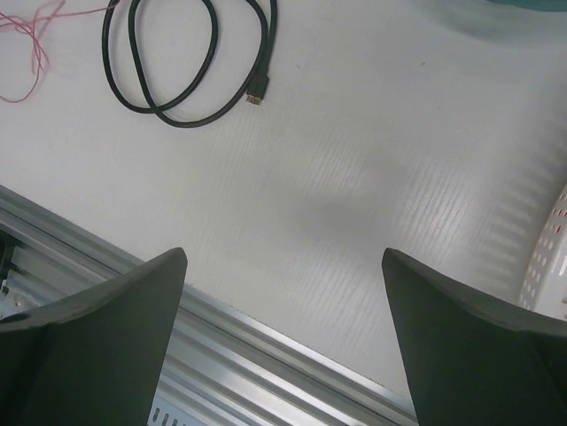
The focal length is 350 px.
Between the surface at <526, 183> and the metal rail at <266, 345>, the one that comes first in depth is the surface at <526, 183>.
